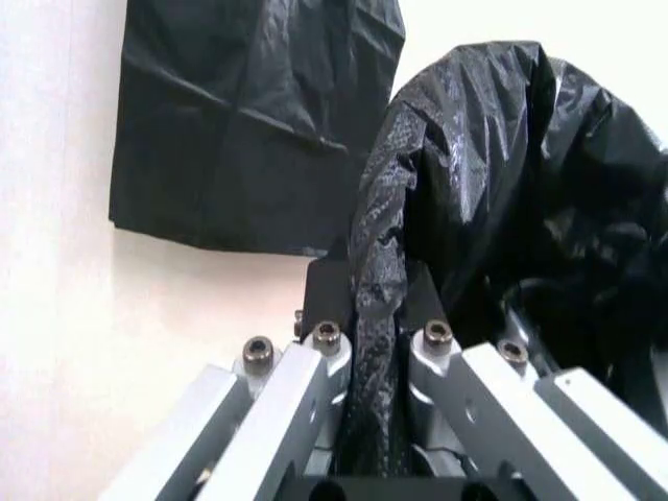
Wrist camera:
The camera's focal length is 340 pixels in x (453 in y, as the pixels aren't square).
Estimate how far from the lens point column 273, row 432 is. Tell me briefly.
Somewhere near 2.5 inches.
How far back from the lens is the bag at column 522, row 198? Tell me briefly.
Around 6.0 inches.
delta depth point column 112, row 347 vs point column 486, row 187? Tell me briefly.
My estimate is 10.9 inches.
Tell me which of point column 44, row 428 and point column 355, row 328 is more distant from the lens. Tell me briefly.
I think point column 44, row 428.
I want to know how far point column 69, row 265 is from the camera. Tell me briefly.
The depth is 14.2 inches.
